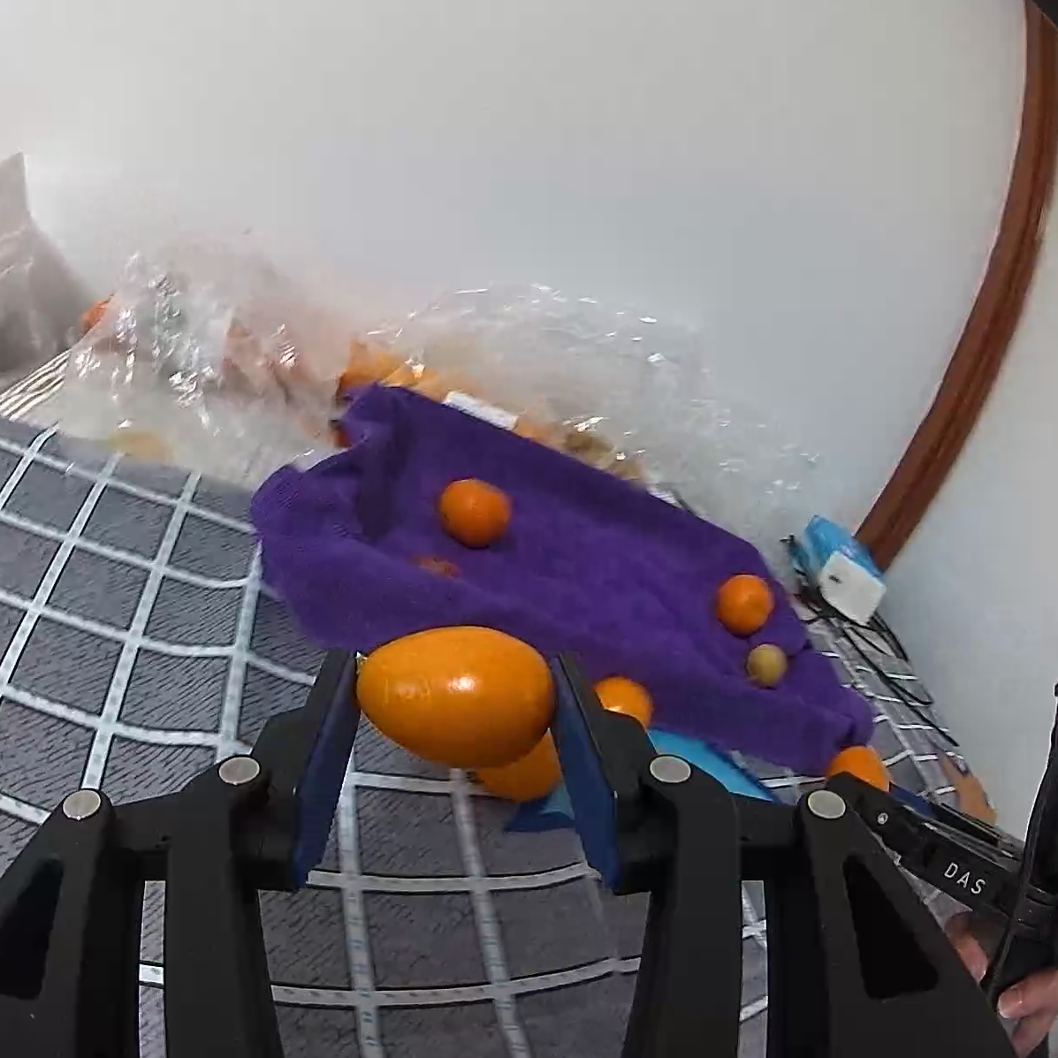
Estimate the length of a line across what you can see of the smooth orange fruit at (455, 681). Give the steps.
Real span ~ 2.9 cm
Endpoints: (455, 627), (455, 767)
Apparent span = 767 - 627 = 140 px
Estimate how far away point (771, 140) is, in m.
0.383
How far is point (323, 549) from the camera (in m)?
0.200
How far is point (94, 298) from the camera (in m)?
0.433
